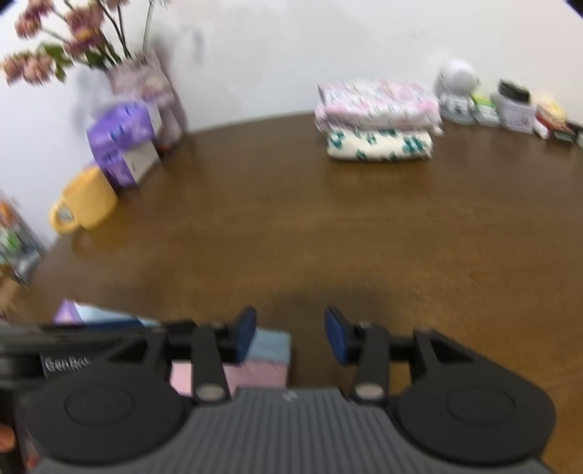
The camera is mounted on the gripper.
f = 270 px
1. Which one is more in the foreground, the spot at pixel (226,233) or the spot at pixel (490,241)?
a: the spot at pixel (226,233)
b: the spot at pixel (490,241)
b
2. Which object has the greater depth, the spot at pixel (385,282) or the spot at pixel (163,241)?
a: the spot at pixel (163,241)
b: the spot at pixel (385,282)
a
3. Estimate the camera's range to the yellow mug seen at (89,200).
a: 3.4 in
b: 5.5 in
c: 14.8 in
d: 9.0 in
c
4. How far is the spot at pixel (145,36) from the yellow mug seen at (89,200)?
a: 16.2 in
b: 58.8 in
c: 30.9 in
a
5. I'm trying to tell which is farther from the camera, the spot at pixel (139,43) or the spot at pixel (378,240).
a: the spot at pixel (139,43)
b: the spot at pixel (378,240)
a
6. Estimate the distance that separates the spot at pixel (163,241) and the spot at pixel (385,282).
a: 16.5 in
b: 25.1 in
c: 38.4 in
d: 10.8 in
d
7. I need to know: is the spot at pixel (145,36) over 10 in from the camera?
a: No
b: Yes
b
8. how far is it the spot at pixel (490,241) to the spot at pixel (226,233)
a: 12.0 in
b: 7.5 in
a
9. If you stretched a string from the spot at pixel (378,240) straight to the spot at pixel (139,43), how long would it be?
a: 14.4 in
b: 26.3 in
b
